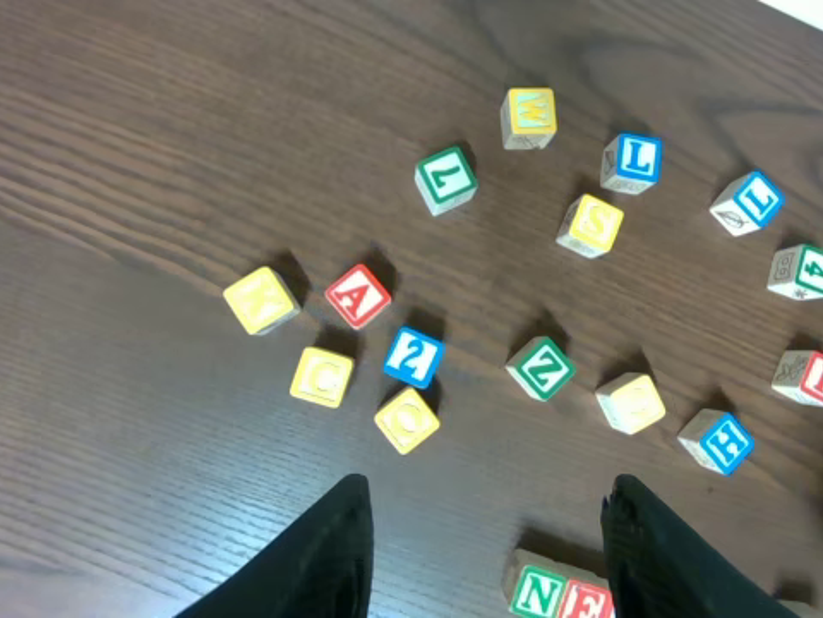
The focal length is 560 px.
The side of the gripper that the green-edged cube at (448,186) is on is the left.
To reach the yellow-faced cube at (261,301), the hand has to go left.
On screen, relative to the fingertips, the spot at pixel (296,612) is lower.
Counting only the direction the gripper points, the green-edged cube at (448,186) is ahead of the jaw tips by 0.28m.
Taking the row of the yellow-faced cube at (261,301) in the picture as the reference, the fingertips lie below it.
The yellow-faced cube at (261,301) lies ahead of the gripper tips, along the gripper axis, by 0.22m.
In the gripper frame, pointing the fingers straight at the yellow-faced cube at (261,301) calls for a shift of 0.13m left and 0.07m down.
